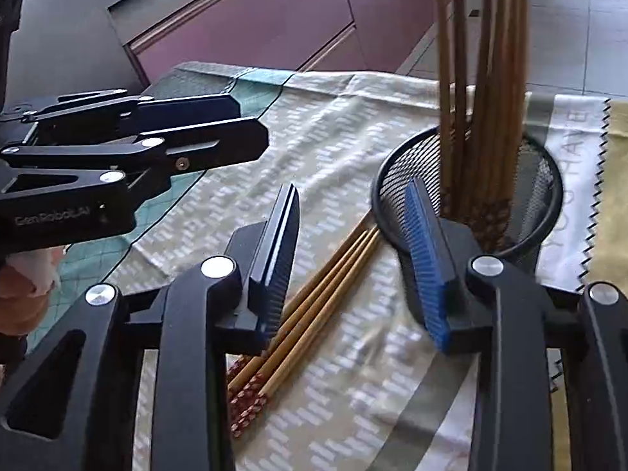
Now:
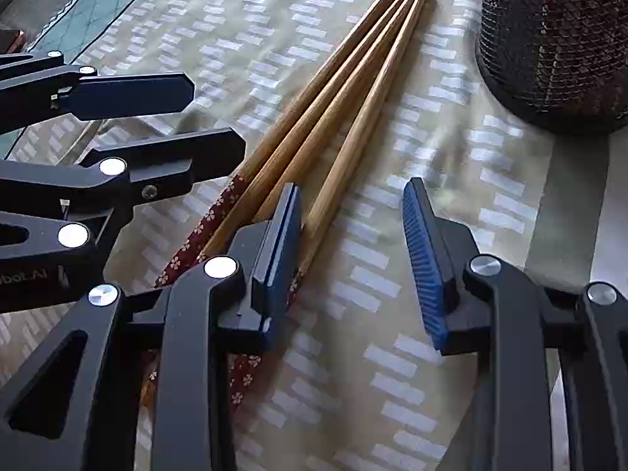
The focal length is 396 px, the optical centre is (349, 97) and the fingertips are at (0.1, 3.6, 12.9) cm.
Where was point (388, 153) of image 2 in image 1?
[337, 342]
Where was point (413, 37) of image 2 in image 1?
[365, 266]
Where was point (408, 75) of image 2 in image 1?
[357, 293]
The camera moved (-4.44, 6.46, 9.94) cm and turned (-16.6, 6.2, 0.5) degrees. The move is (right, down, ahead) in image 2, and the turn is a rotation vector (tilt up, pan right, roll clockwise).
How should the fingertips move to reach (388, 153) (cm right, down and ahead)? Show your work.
Match in image 1: (337, 342)
Lens distortion: significant, but it mostly cancels in the depth
With the camera's turn undone = (337, 342) rotated by (16.6, -6.2, -0.5) degrees = (299, 206)
Disparity in x = 299 − 388 = -89 px
Pixels from centre = 299 − 349 = -50 px
Depth = (focal length × move right − pixels from centre × move ahead) ÷ disparity = (396 × (-4.44) − (-50) × 9.94) ÷ (-89) = (-1758.24 − (-497)) ÷ (-89) = -1261.24 ÷ (-89) = 14.2 cm
Right of the camera = (x − centre x) × depth ÷ focal length = (388 − 349) × 14.2 ÷ 396 = 1.4 cm
Down from the camera = (y − centre y) × depth ÷ focal length = (153 − 97) × 14.2 ÷ 396 = 2.0 cm
From the fingertips = (right, down, depth) − fingertips = (1.4, 2.0, 14.2) − (0.1, 3.6, 12.9) = (1.3, -1.6, 1.3) cm
If I closed now, would that point be between the fingertips? no
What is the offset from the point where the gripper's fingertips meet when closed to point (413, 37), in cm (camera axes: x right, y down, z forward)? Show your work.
Match in image 1: (365, 266)
Lens distortion: too large to triangulate
Estimated depth ≈ 17.5 cm
Right of the camera = (x − centre x) × depth ÷ focal length = (413 − 349) × 17.5 ÷ 396 = 2.8 cm
Down from the camera = (y − centre y) × depth ÷ focal length = (37 − 97) × 17.5 ÷ 396 = -2.7 cm
From the fingertips = (right, down, depth) − fingertips = (2.8, -2.7, 17.5) − (0.1, 3.6, 12.9) = (2.7, -6.3, 4.6) cm
If I closed now, would that point be between the fingertips? no
